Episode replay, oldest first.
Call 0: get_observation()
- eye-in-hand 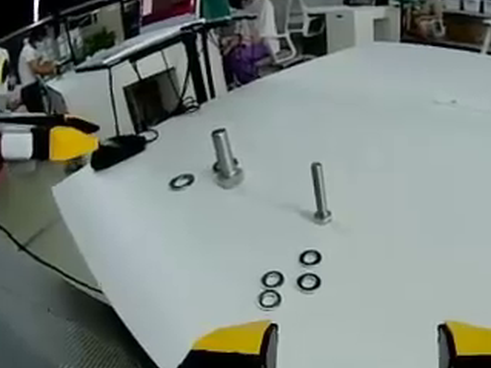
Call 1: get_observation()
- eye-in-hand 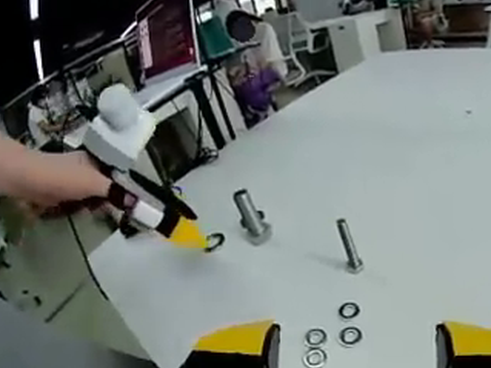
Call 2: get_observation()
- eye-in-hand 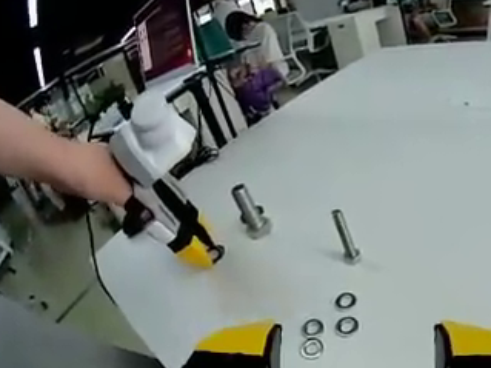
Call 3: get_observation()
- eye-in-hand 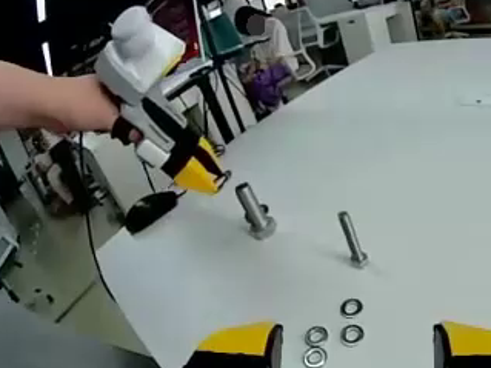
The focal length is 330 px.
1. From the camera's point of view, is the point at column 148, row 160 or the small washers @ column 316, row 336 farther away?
The more distant is the point at column 148, row 160.
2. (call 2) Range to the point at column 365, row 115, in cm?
The depth is 58.7 centimetres.
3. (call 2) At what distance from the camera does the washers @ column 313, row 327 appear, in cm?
Roughly 25.7 centimetres from the viewpoint.
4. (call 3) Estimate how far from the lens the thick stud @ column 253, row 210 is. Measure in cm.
Maybe 37.8 centimetres.
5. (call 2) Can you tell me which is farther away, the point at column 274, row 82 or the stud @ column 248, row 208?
The point at column 274, row 82 is further away.
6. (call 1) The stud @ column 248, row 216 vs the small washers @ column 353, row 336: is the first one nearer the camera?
Nope.
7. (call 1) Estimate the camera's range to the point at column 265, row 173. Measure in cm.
It's roughly 55.7 centimetres from the lens.
